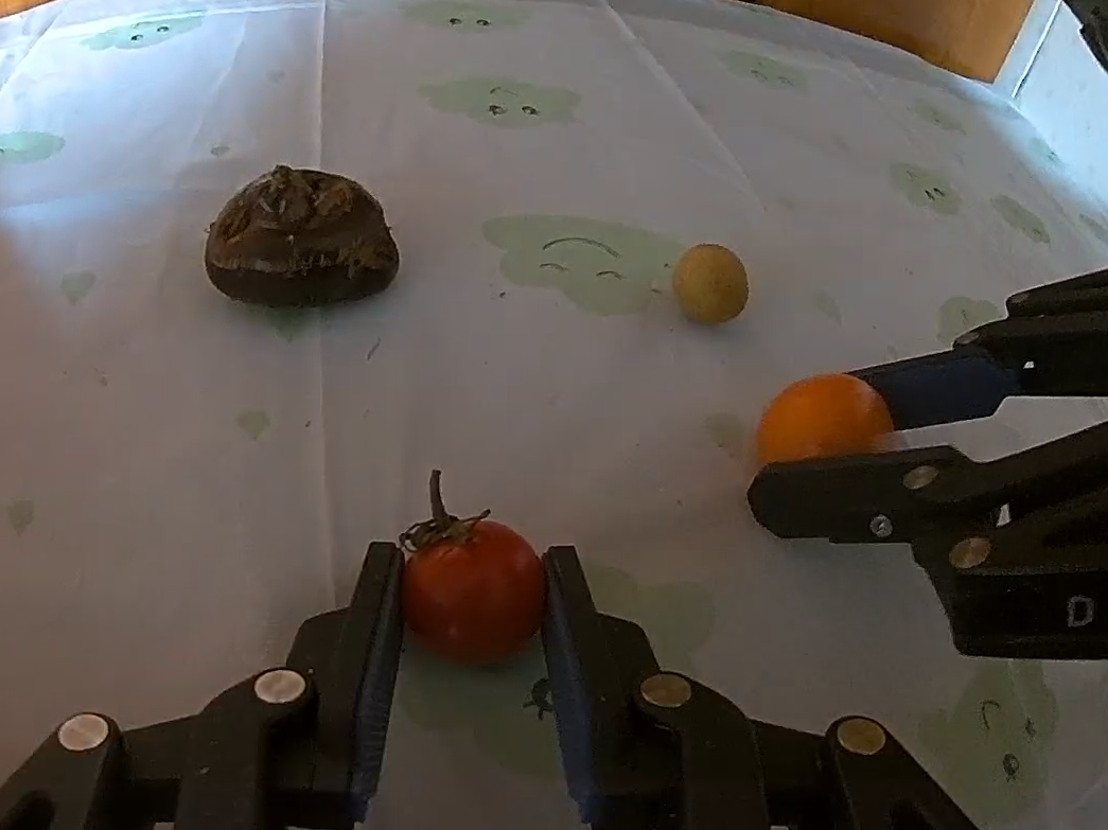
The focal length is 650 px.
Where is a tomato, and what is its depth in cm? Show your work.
Location: (470, 578)
Endpoints: (403, 535), (532, 636)
Span in the image = √((532 − 403)² + (636 − 535)²) = 164 px
Real span ≈ 2.9 cm
Depth = focal length × real span / span in the image = 650 × 2.9 / 164 = 11.5 cm
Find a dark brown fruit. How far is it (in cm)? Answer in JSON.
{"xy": [304, 237], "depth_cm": 15.4}
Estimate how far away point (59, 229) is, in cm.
17.5
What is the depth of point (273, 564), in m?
0.125
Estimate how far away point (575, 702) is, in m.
0.076
